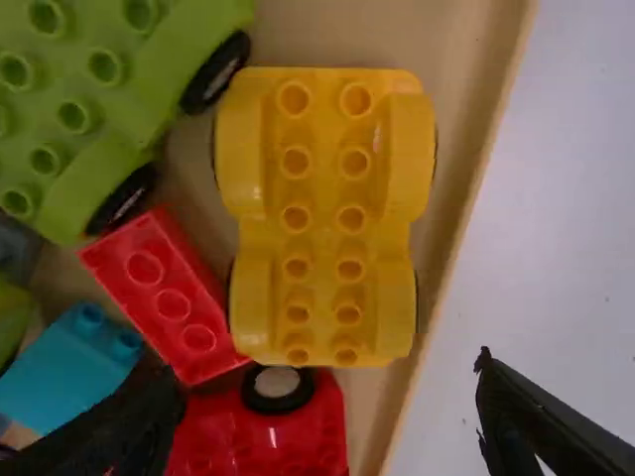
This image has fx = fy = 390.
How far forward, along the gripper's axis, is the red brick at (169,298) from the tips of the jaws? Measure in inches. ~1.6 in
Which direction and how far sideways to align the fingertips with the red brick at (169,298)? Measure in inches. left: 2.2 in
